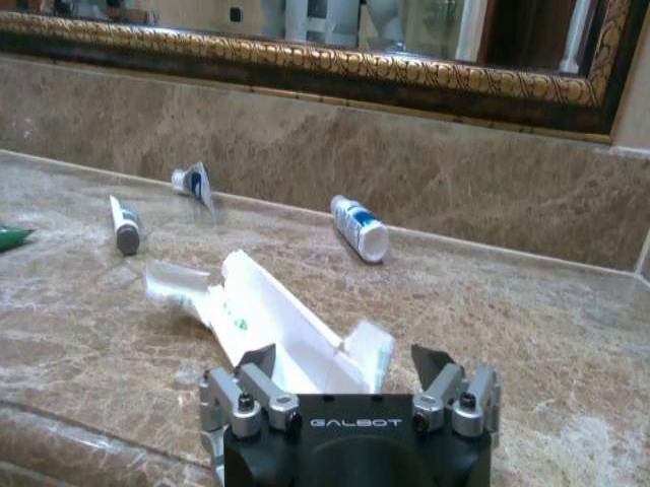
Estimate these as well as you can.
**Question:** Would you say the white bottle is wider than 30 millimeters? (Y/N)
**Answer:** Y

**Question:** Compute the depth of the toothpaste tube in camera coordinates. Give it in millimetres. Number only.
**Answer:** 345

